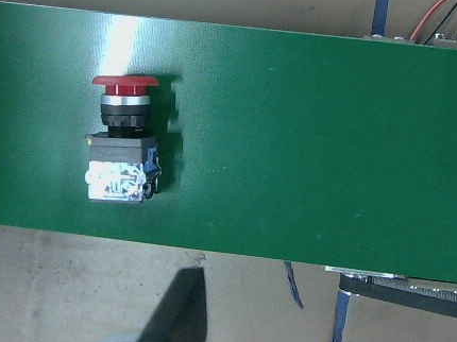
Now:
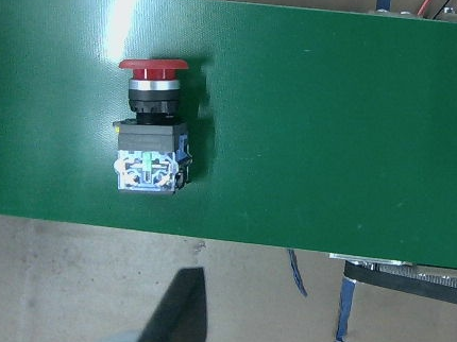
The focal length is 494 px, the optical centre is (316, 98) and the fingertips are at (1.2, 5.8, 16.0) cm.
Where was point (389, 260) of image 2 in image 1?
[381, 273]
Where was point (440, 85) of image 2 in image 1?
[427, 107]
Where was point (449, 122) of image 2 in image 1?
[435, 141]
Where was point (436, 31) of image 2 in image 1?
[422, 55]
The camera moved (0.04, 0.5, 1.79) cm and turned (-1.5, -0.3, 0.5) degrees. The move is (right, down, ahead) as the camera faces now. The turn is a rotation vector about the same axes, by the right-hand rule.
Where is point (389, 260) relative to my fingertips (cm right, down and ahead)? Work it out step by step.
In image 1: (381, 273)
Lens distortion: small
With the camera's turn undone = (381, 273) rotated by (1.5, 0.3, -0.5) degrees = (385, 258)
Shift in x = 385 - 389 = -4 px, too small to triangulate
Depth ≈ 30.7 cm
Right of the camera = (x - centre x) × depth / focal length = (389 - 316) × 30.7 / 494 = 4.5 cm
Down from the camera = (y - centre y) × depth / focal length = (260 - 98) × 30.7 / 494 = 10.1 cm
Offset = (right, down, depth) - fingertips = (4.5, 10.1, 30.7) - (1.2, 5.8, 16.0) = (3.3, 4.3, 14.7) cm
Between the fingers? no
